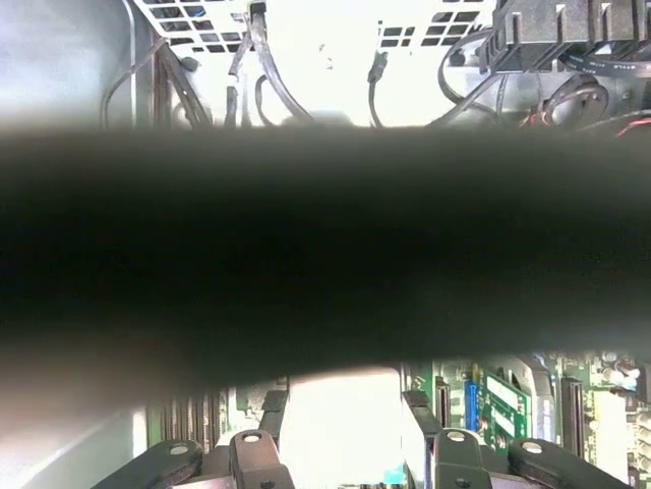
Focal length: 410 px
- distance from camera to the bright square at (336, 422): 7.2 inches
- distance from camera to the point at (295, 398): 7.2 inches
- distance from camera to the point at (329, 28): 6.9 inches
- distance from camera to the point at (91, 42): 8.2 inches
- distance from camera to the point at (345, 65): 6.9 inches
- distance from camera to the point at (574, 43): 7.3 inches
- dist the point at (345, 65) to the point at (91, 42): 5.4 inches
